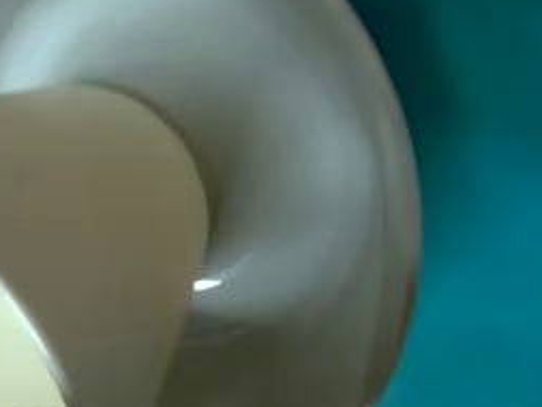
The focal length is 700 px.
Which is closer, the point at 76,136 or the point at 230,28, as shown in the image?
the point at 76,136

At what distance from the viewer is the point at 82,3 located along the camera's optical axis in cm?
14.2

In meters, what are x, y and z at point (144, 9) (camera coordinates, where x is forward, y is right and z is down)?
(0.141, -0.026, -0.040)

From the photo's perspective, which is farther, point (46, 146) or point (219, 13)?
point (219, 13)

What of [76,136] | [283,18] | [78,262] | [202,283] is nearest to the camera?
[78,262]

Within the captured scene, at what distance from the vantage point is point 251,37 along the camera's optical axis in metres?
0.138

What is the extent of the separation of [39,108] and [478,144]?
85 mm

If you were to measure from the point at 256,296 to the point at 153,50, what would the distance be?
0.056 meters

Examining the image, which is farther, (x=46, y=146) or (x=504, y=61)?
(x=504, y=61)

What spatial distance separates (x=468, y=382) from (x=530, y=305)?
0.022 meters

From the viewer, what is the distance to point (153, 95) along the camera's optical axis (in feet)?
0.484

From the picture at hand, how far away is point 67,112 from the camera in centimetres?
11.8

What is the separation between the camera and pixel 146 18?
0.142m

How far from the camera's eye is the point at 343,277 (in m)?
0.137

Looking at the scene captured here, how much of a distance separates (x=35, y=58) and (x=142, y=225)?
61mm

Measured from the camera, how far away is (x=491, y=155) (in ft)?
0.473

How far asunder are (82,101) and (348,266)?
0.196 feet

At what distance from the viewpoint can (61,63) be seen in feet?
0.488

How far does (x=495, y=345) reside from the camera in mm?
153

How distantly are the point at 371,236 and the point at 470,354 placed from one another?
1.61 inches

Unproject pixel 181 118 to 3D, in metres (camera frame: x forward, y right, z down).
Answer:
(0.148, -0.019, -0.018)

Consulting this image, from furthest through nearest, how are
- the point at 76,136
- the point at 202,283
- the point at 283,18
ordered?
the point at 202,283, the point at 283,18, the point at 76,136

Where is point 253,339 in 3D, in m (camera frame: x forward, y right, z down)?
(0.145, -0.004, 0.028)
